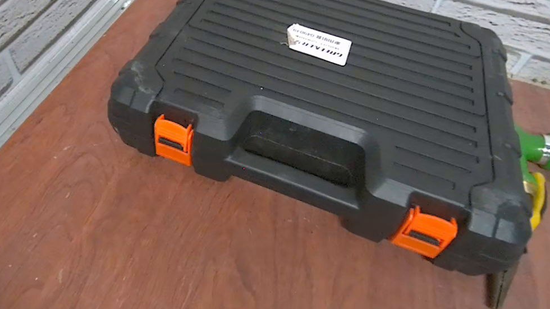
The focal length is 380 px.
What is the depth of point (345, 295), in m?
0.313
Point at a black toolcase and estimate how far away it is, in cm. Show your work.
Position in the image: (382, 137)
Opposite edges: (154, 30), (520, 169)
Size in the image = sqrt((520 - 154)^2 + (169 - 30)^2) = 392 px
True size ≈ 35.0 cm
Depth = focal length * true size / size in the image = 380 * 35.0 / 392 = 33.9 cm
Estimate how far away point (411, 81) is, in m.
0.365
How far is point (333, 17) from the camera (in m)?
0.420
